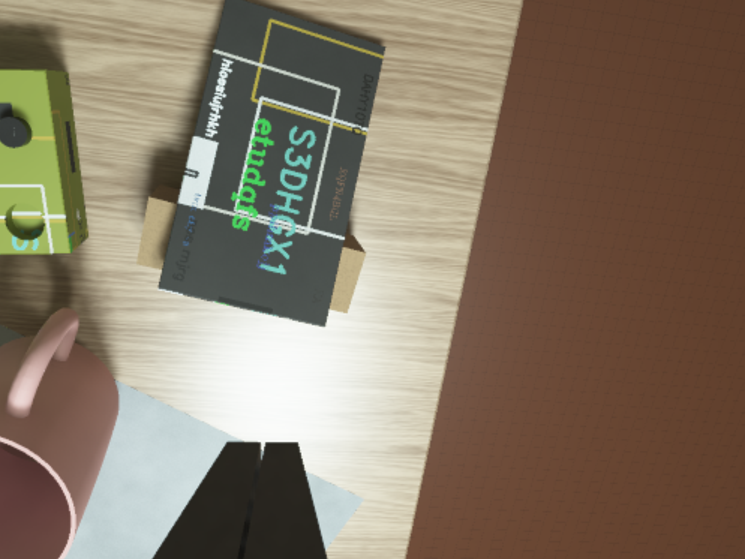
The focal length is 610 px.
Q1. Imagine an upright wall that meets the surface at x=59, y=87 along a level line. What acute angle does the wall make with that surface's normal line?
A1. approx. 90 deg

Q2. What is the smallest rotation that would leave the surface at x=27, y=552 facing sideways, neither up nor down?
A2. approx. 0 deg

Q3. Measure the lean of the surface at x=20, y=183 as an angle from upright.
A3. approx. 90 deg

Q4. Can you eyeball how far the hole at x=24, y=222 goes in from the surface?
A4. approx. 0.4 inches

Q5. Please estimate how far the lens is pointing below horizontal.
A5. approx. 70 deg

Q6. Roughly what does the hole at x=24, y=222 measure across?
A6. approx. 0.7 inches

